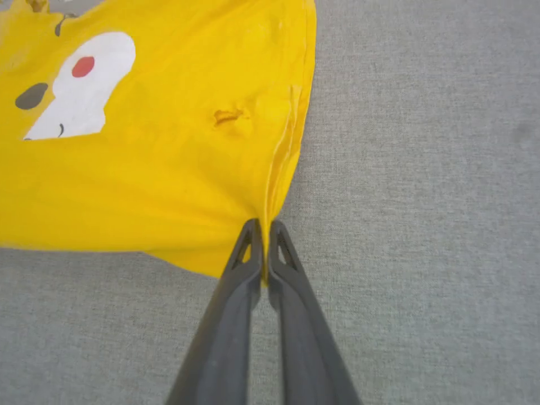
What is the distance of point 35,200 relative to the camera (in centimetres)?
17.1

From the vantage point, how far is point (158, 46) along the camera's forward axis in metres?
0.214

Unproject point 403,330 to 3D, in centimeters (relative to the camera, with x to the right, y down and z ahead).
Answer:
(6.6, 6.3, 14.0)

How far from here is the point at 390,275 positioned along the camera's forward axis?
0.483 feet

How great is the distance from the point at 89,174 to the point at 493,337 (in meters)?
0.238

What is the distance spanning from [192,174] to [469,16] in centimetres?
22.2

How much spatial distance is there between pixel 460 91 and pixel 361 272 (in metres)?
0.129

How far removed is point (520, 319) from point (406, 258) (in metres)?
0.058

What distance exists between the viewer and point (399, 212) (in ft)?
0.512

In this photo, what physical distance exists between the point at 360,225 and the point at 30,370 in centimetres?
22.0

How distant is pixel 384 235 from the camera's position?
15.3 cm

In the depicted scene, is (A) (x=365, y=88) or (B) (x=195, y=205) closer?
(B) (x=195, y=205)

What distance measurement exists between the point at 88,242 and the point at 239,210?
97mm

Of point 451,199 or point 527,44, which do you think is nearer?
point 451,199

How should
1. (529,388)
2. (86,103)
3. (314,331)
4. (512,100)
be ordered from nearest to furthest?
(314,331)
(529,388)
(512,100)
(86,103)

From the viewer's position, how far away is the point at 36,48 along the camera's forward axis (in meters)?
0.242

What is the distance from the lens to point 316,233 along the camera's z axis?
15.8cm

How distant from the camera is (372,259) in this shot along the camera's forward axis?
150 mm

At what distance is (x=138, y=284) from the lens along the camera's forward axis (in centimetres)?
16.3

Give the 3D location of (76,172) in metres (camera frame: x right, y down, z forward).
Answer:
(-0.126, -0.020, 0.172)

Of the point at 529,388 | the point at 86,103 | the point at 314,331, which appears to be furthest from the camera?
the point at 86,103

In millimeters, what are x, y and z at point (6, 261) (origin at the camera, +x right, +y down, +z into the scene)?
(-186, 42, 180)

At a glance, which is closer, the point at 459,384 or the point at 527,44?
the point at 459,384
